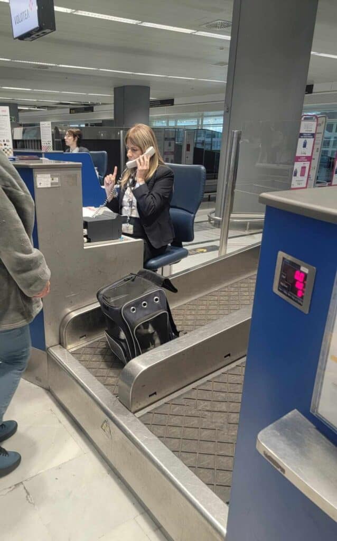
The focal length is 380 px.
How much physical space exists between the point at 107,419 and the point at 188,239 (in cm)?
163

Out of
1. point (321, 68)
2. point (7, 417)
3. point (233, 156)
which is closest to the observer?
point (7, 417)

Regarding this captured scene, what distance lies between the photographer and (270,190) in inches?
223

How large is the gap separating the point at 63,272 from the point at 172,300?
82 cm

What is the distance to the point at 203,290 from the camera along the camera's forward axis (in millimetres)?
2705

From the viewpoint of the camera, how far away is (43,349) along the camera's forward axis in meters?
2.06

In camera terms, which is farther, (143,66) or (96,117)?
(96,117)

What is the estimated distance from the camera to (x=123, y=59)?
9250 millimetres

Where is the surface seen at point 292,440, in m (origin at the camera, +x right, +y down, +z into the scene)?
(0.20, 0.28, 0.61)

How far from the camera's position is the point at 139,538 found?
133 cm

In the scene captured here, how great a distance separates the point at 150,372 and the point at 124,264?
2.96ft

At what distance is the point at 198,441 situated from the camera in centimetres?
149

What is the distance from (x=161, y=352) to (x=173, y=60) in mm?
9225

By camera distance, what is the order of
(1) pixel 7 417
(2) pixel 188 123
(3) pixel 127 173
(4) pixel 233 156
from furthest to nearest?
(2) pixel 188 123 > (4) pixel 233 156 > (3) pixel 127 173 > (1) pixel 7 417

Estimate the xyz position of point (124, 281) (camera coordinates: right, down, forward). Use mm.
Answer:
(-235, 61, 2008)

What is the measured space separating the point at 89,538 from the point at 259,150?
5395mm

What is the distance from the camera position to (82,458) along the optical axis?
1660mm

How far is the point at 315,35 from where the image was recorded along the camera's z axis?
6.52 metres

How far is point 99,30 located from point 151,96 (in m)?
10.5

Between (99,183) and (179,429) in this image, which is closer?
(179,429)

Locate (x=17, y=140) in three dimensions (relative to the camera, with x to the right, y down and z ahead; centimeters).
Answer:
(-270, -231, 672)

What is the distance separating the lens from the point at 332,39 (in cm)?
672
